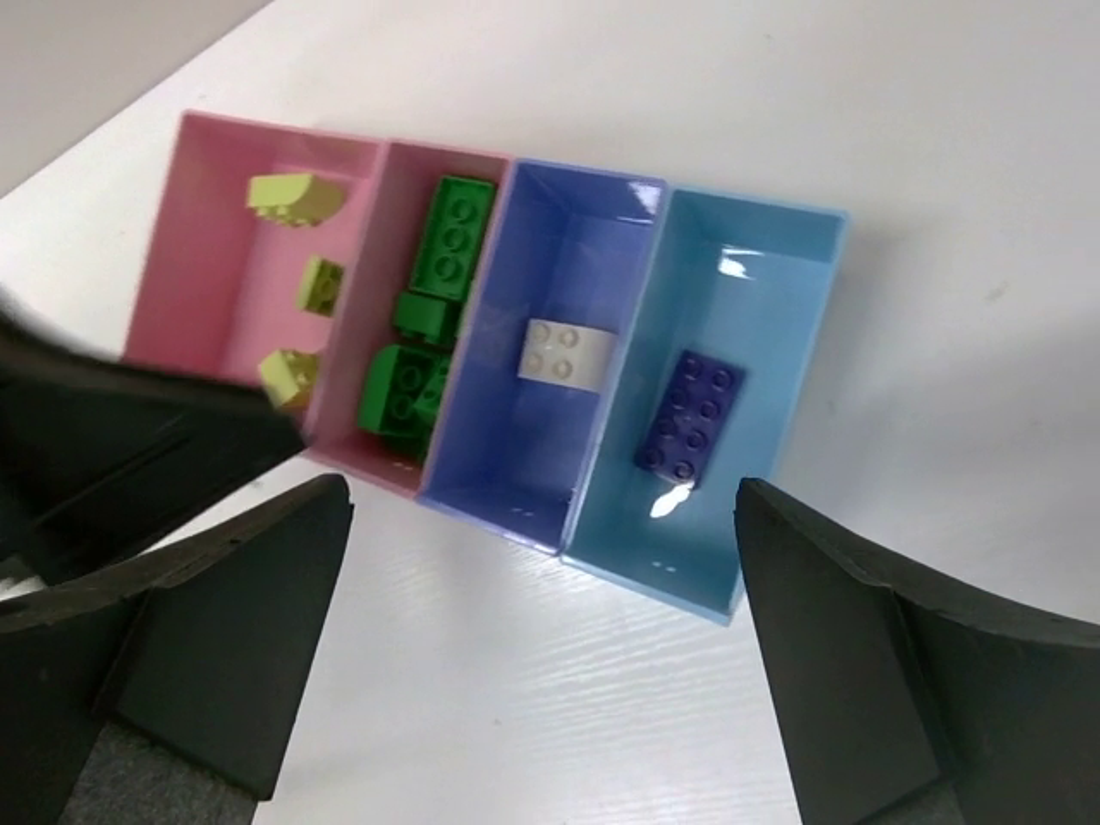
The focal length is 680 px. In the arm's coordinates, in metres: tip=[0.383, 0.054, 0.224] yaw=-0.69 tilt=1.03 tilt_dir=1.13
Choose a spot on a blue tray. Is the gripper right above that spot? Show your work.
Blue tray: pixel (743, 274)
Spot straight below the gripper: (713, 489)
Gap right in the picture ≈ 0.017 m
Gap up in the picture ≈ 0.108 m
Picture right, in the arm's axes = (cos(yaw), sin(yaw)) = (cos(-0.69), sin(-0.69)) = (0.771, -0.637)
Picture up, in the arm's axes = (-sin(yaw), cos(yaw)) = (0.637, 0.771)
Move = gap right × picture right + gap up × picture up = 0.017 × (0.771, -0.637) + 0.108 × (0.637, 0.771) = (0.082, 0.072) m
New position = tip + move = (0.383, 0.054) + (0.082, 0.072) = (0.465, 0.126) m
Distance to move = √(0.082² + 0.072²) = 0.109 m
Lined up (within 0.02 m)? 0.109 ≥ 0.02, so no
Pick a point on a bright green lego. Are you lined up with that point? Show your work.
Bright green lego: pixel (459, 210)
Spot straight below the gripper: (713, 489)
Gap right in the picture ≈ -0.124 m
Gap up in the picture ≈ 0.148 m
Picture right, in the arm's axes = (cos(yaw), sin(yaw)) = (cos(-0.69), sin(-0.69)) = (0.771, -0.637)
Picture up, in the arm's axes = (-sin(yaw), cos(yaw)) = (0.637, 0.771)
Move = gap right × picture right + gap up × picture up = -0.124 × (0.771, -0.637) + 0.148 × (0.637, 0.771) = (-0.001, 0.193) m
New position = tip + move = (0.383, 0.054) + (-0.001, 0.193) = (0.382, 0.247) m
Distance to move = √((-0.001)² + 0.193²) = 0.193 m
Lined up (within 0.02 m)? 0.193 ≥ 0.02, so no
